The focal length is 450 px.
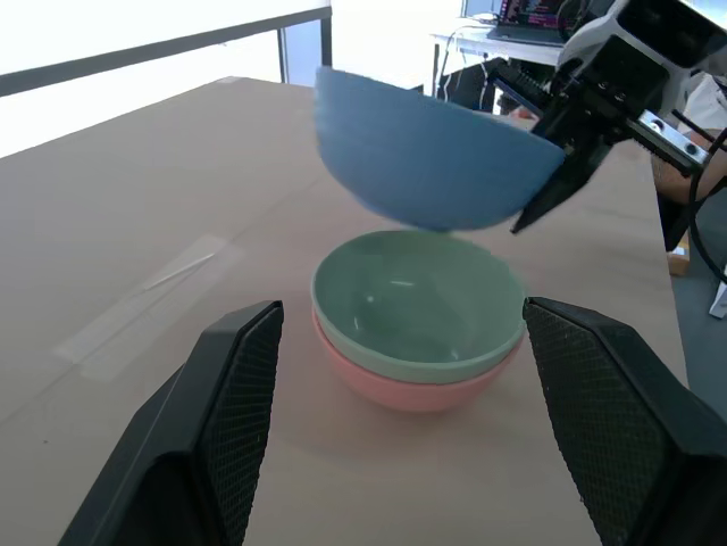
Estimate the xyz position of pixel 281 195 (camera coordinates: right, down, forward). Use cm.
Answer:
(-9.2, -8.9, 50.1)

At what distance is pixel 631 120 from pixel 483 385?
0.525 feet

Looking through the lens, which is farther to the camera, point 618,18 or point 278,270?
point 278,270

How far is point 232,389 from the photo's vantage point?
0.224ft

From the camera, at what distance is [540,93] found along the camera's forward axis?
285 millimetres

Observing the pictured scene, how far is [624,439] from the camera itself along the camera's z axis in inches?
2.59

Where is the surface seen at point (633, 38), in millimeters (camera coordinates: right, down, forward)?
(141, -124, 231)

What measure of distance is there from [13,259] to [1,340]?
0.364 feet

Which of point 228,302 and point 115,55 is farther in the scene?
point 115,55

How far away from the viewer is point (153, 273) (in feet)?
1.269

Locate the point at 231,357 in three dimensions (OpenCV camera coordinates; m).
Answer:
(-0.021, 0.013, 0.072)

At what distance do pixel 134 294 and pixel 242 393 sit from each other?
33.7 centimetres

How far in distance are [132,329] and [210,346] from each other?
300 mm

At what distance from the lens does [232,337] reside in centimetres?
7.7

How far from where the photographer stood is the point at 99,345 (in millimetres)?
322

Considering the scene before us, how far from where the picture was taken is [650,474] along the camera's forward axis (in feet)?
0.199

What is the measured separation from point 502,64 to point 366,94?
132 mm

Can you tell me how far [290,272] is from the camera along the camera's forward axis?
389mm

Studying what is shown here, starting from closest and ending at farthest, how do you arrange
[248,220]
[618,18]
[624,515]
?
[624,515]
[618,18]
[248,220]

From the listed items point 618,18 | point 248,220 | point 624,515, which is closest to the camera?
point 624,515

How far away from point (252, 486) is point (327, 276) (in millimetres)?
211

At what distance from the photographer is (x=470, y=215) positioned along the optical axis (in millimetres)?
255

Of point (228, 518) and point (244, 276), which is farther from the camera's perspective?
point (244, 276)
